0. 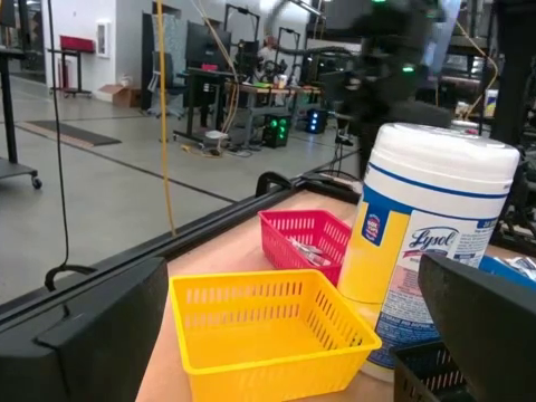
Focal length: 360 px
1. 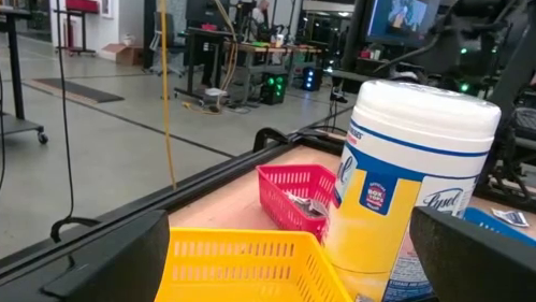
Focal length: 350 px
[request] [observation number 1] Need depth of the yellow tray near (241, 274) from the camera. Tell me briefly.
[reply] 33.6 centimetres from the camera.
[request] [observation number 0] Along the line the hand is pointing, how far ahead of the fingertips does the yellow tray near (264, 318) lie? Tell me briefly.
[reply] 19.7 centimetres along the approach axis.
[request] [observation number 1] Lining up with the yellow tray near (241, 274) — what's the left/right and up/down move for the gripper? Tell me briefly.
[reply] The offset is 2.4 centimetres to the left and 16.4 centimetres down.
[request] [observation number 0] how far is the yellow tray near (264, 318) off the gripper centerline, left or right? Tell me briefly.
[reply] Maybe 0.4 centimetres to the left.
